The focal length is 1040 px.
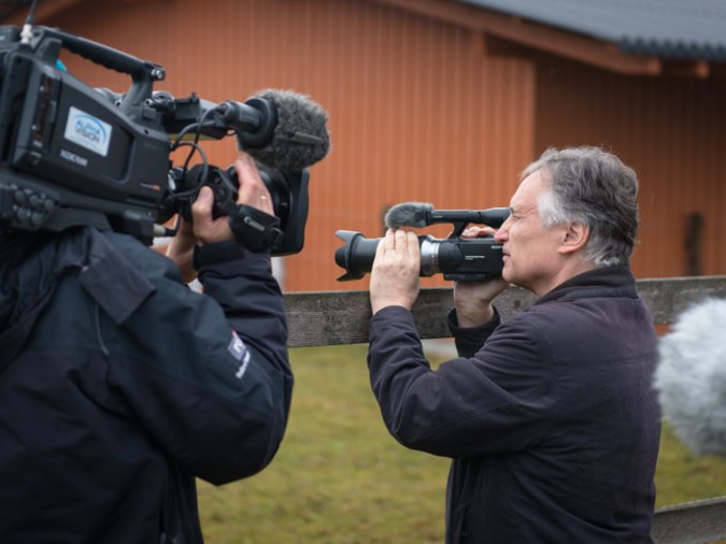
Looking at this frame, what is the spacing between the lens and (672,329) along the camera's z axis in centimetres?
272

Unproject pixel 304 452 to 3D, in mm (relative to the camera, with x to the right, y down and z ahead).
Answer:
(-362, 1123, 6477)

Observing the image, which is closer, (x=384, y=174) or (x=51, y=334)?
(x=51, y=334)

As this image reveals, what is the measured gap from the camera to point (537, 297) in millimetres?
3096

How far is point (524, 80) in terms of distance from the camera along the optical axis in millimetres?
9226

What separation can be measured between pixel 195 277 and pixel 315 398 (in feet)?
18.8

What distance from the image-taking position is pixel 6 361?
5.52 ft

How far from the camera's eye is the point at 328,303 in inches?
106

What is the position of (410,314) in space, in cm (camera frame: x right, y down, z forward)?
(11, 10, 236)

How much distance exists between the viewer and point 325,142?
2.08 metres

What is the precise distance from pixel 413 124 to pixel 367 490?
530 centimetres

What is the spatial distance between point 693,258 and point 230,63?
5541mm

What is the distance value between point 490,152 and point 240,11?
12.7 ft

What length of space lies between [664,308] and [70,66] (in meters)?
10.4

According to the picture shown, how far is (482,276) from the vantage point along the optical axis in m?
2.51

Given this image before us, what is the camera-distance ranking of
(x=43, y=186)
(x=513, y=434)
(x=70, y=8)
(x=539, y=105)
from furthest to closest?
(x=70, y=8)
(x=539, y=105)
(x=513, y=434)
(x=43, y=186)

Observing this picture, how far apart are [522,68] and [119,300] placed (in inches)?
315

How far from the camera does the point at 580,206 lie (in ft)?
7.47

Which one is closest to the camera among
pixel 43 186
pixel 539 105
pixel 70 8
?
pixel 43 186

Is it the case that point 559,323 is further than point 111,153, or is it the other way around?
point 559,323

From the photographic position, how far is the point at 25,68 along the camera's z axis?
1601 mm

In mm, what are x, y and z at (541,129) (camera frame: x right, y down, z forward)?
(1584, -1265, 9244)

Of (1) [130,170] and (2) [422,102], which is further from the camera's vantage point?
(2) [422,102]
